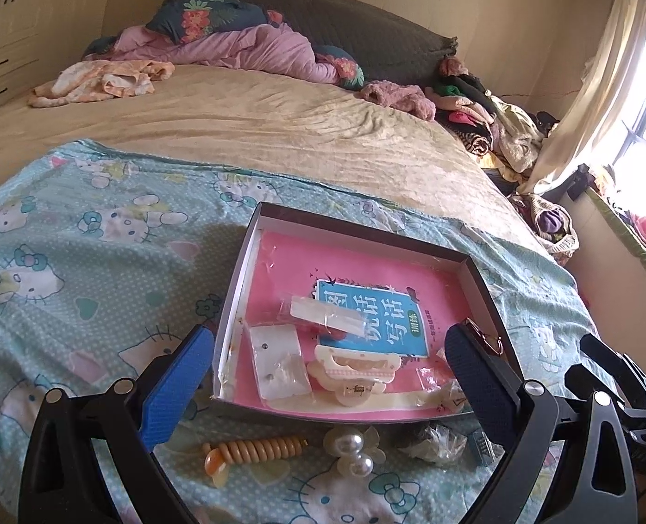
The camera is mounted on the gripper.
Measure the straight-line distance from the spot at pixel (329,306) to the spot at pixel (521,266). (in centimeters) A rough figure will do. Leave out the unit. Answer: 48
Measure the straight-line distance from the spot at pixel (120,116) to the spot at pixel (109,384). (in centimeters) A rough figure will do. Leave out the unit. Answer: 60
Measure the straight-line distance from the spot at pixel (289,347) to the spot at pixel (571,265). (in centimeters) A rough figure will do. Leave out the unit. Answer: 180
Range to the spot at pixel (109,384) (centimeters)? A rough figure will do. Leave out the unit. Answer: 15
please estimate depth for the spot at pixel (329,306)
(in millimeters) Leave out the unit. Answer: 259
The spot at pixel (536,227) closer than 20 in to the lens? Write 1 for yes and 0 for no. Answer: 0
